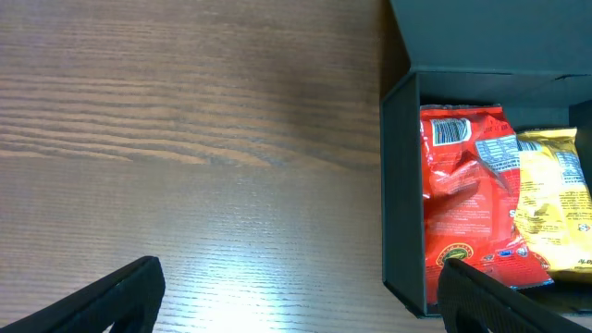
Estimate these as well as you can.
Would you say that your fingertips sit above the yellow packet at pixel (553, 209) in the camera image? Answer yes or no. no
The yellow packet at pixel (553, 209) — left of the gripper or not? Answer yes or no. no
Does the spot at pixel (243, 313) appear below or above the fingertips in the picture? below
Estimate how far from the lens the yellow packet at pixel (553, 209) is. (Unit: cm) 25.3 centimeters
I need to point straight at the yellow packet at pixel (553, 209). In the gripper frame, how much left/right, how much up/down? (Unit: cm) right: 21.8 centimeters, then down: 7.1 centimeters
